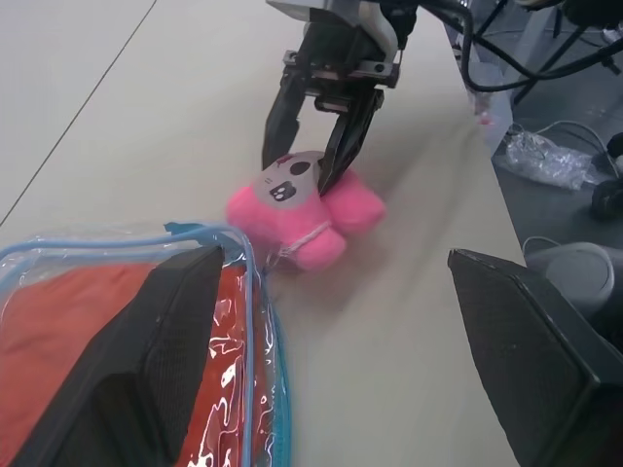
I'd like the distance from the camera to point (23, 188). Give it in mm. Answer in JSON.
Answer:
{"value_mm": 338}
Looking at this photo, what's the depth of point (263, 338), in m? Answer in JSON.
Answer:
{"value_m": 0.226}
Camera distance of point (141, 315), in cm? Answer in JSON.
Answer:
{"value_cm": 6.5}
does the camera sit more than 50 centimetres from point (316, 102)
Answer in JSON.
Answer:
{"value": false}
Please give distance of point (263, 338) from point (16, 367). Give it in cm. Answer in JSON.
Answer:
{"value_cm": 14.0}
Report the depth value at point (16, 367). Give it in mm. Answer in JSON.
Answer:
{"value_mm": 213}
